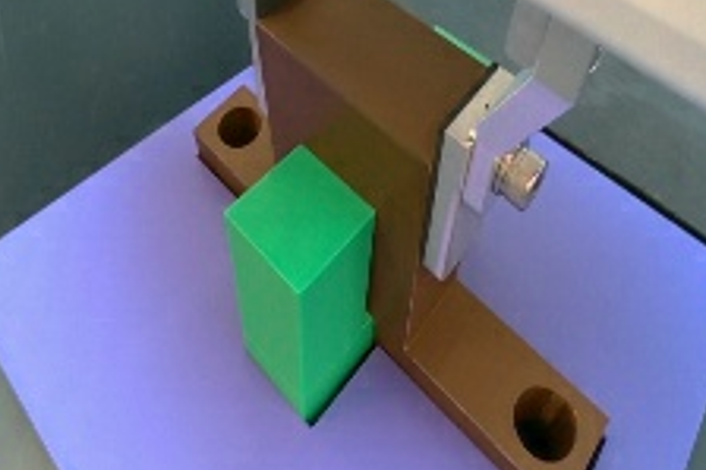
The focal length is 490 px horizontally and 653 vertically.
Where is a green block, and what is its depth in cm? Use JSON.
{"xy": [307, 269], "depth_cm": 12.9}
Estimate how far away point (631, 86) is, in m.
0.302
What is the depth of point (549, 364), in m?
0.166
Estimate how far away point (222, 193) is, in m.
0.214
